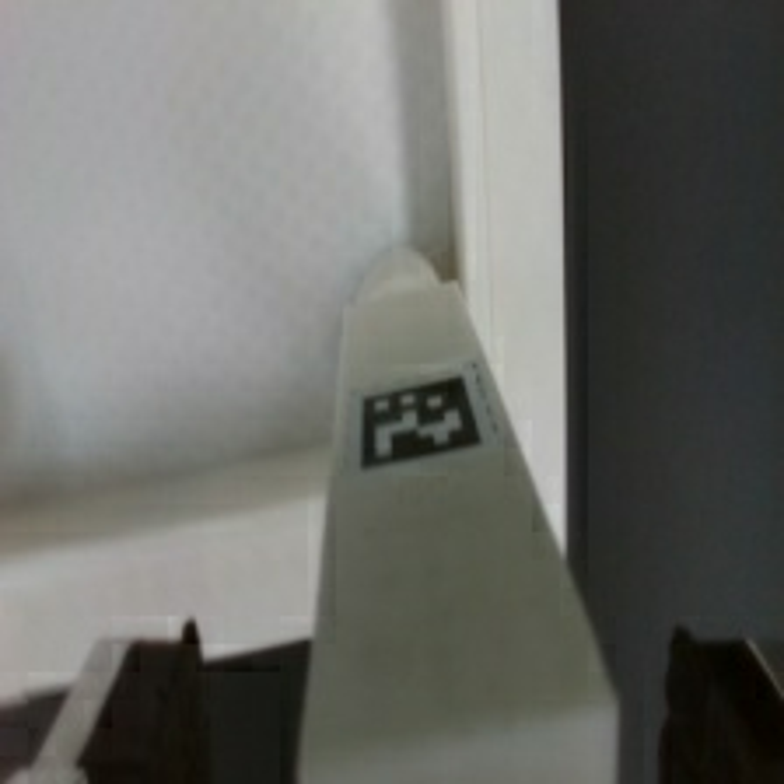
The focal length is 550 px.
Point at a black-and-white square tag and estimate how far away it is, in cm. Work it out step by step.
Position in the image: (435, 418)
Opposite edges: (362, 433), (472, 410)
Size in the image = √((472 − 362)² + (433 − 410)²) = 112 px
Physical size ≈ 2.0 cm
Depth = focal length × physical size / size in the image = 550 × 2.0 / 112 = 9.8 cm
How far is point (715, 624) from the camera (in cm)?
21.5
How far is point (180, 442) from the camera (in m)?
0.19
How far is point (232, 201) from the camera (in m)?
0.18
